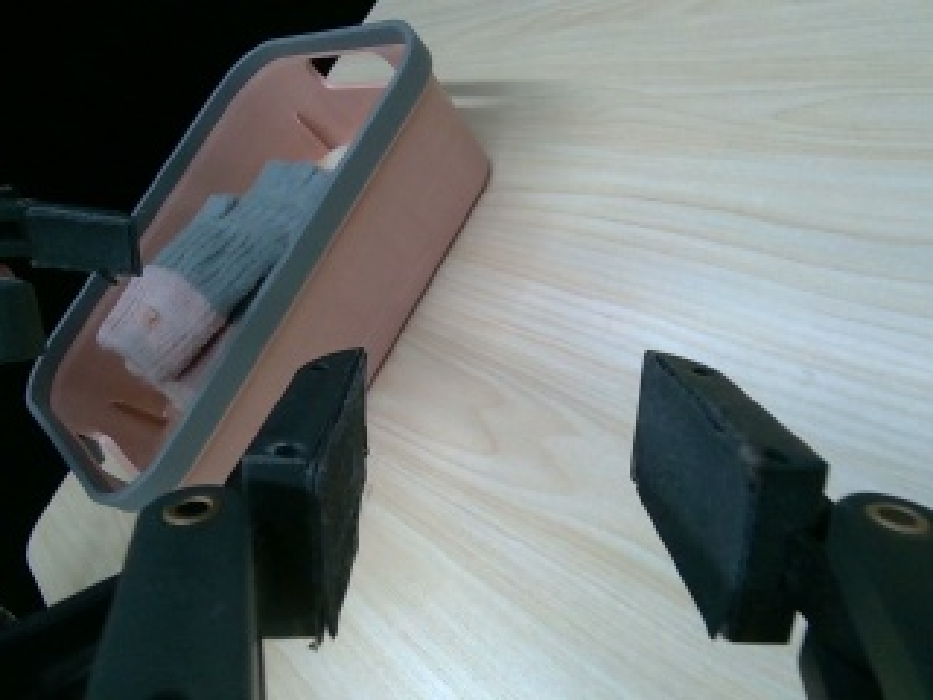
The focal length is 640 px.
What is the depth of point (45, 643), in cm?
6.2
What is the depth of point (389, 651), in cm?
26.4
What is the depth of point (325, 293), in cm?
29.5
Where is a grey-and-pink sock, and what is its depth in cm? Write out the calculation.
Pixel: (211, 269)
Edges: (128, 359), (299, 164)
Size in pixels = √((299 - 128)² + (359 - 164)²) = 259 px
Physical size ≈ 14.9 cm
Depth = focal length × physical size / size in pixels = 640 × 14.9 / 259 = 36.8 cm
